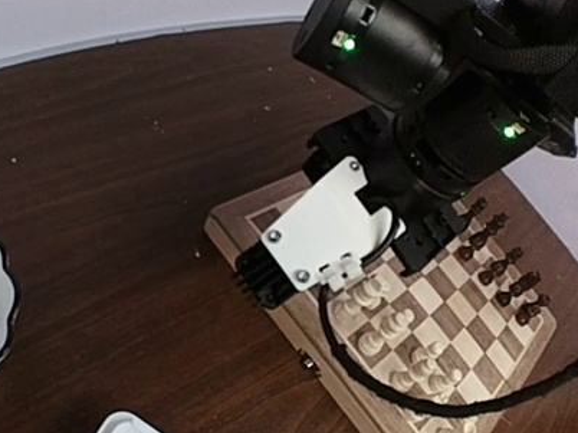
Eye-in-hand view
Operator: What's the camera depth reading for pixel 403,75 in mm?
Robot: Somewhere near 198 mm.
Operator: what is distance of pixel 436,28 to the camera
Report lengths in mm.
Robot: 191 mm, roughly.
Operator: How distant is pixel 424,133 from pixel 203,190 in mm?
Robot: Somewhere around 240 mm.
